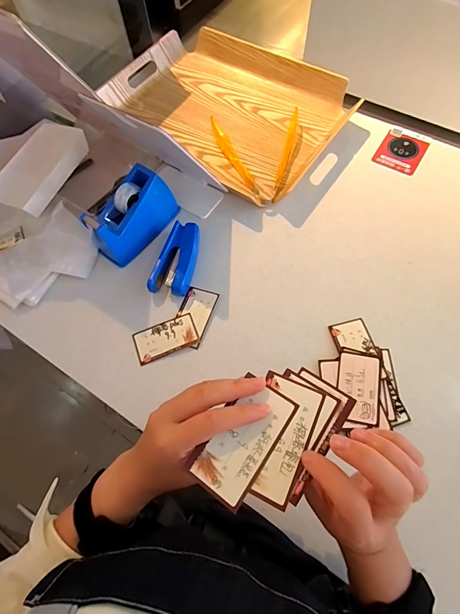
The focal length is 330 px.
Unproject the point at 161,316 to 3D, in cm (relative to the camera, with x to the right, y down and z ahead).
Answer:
(-9.9, 1.4, 48.2)

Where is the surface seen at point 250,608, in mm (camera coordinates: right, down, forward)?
(12, 181, 199)

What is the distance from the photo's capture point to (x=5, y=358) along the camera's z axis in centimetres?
134.6

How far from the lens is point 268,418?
0.846ft

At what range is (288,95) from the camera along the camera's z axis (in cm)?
65.0

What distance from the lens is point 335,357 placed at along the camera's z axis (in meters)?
0.441

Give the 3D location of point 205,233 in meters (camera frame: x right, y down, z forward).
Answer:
(-0.039, -0.120, 0.539)

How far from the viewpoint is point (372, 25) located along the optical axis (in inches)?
61.44

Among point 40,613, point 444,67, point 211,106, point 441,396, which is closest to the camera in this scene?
point 40,613

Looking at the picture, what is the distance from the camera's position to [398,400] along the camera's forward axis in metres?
0.420

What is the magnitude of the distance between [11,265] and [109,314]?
0.527 feet

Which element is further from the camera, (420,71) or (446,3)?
(420,71)

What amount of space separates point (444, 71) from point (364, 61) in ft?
1.218

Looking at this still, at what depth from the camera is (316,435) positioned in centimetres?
24.8

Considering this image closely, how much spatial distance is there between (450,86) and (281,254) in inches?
67.75

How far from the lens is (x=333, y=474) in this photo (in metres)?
0.220

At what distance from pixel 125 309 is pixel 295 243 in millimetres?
281

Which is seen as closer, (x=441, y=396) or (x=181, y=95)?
(x=441, y=396)

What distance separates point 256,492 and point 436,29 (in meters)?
2.046

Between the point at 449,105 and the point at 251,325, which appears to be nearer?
the point at 251,325

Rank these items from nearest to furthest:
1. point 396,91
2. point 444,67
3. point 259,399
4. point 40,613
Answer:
point 40,613, point 259,399, point 444,67, point 396,91

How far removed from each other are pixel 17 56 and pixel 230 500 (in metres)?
0.688

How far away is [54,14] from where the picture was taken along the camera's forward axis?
818mm
